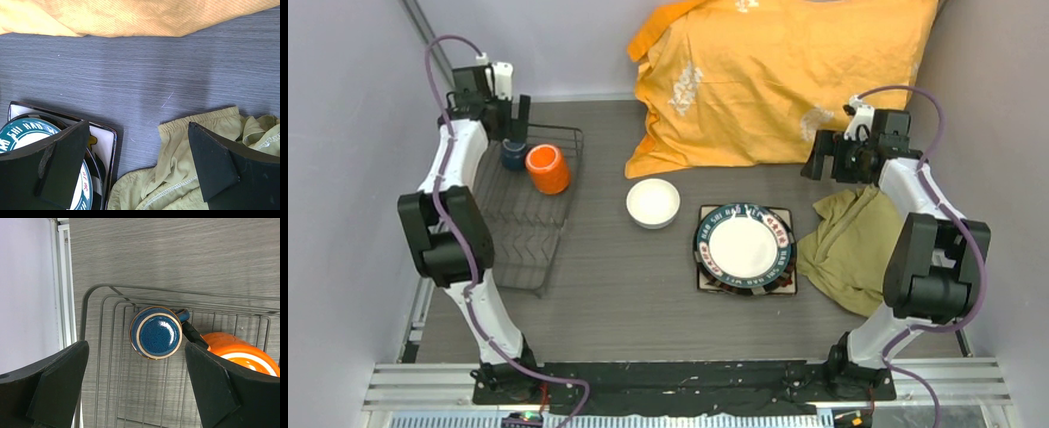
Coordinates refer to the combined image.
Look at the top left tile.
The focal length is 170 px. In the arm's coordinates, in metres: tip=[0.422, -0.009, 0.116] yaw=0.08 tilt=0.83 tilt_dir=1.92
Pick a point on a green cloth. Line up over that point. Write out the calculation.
Green cloth: at (188, 166)
Going straight down, the gripper lands at: (157, 112)
Offset right in the picture ≈ 0.045 m
Offset up in the picture ≈ -0.055 m
Picture right, in the arm's axes = (cos(yaw), sin(yaw)) = (cos(0.08), sin(0.08)) = (0.997, 0.080)
Picture up, in the arm's axes = (-sin(yaw), cos(yaw)) = (-0.080, 0.997)
Move = offset right × picture right + offset up × picture up = 0.045 × (0.997, 0.080) + (-0.055) × (-0.080, 0.997) = (0.049, -0.051) m
New position = tip + move = (0.422, -0.009) + (0.049, -0.051) = (0.471, -0.060) m
Distance to move = √(0.049² + (-0.051)²) = 0.071 m
Already lined up (within 0.02 m)? 0.071 ≥ 0.02, so no
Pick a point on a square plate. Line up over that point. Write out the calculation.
Square plate: at (104, 147)
Going straight down, the gripper lands at: (157, 112)
Offset right in the picture ≈ -0.078 m
Offset up in the picture ≈ -0.055 m
Picture right, in the arm's axes = (cos(yaw), sin(yaw)) = (cos(0.08), sin(0.08)) = (0.997, 0.080)
Picture up, in the arm's axes = (-sin(yaw), cos(yaw)) = (-0.080, 0.997)
Move = offset right × picture right + offset up × picture up = -0.078 × (0.997, 0.080) + (-0.055) × (-0.080, 0.997) = (-0.073, -0.061) m
New position = tip + move = (0.422, -0.009) + (-0.073, -0.061) = (0.349, -0.070) m
Distance to move = √((-0.073)² + (-0.061)²) = 0.095 m
Already lined up (within 0.02 m)? 0.095 ≥ 0.02, so no
